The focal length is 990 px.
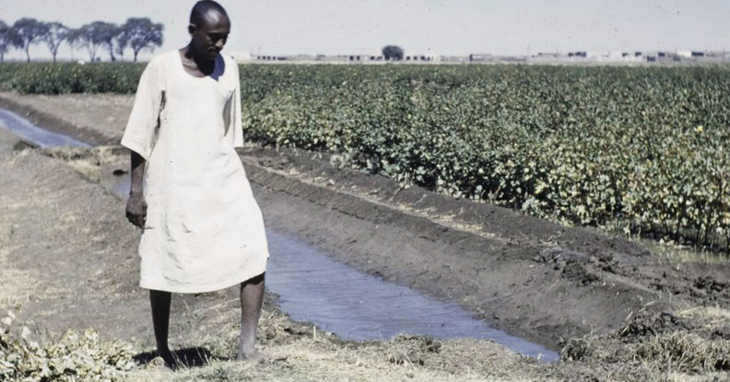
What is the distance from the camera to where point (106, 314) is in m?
8.14

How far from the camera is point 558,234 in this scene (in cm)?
1122

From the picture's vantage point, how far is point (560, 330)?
8.43m

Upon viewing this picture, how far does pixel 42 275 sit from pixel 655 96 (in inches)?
768

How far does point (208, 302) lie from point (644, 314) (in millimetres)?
3717

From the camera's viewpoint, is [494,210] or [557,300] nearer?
[557,300]

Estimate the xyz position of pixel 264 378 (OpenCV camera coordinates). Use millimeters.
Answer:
(-485, 901, 4761)

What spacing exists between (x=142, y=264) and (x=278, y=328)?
7.51 feet

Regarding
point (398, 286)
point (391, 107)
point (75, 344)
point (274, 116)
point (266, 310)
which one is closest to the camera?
point (75, 344)

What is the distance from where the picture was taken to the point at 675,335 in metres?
5.93

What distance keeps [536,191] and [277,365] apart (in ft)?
25.9

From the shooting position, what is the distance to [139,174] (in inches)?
206

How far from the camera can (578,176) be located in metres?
12.1

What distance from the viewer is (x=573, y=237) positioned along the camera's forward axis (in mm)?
11031

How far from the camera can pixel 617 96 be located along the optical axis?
2504cm

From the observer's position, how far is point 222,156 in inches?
205

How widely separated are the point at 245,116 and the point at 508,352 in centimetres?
1968

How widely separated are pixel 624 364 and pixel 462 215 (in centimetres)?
787

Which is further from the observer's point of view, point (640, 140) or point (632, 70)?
point (632, 70)

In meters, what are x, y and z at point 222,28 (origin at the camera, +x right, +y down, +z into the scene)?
(-0.72, -0.83, 4.98)

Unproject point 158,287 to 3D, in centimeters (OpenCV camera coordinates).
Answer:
(-108, 51, 515)

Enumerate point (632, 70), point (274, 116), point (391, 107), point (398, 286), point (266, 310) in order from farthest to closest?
point (632, 70) > point (274, 116) > point (391, 107) > point (398, 286) > point (266, 310)

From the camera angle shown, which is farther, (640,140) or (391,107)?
(391,107)
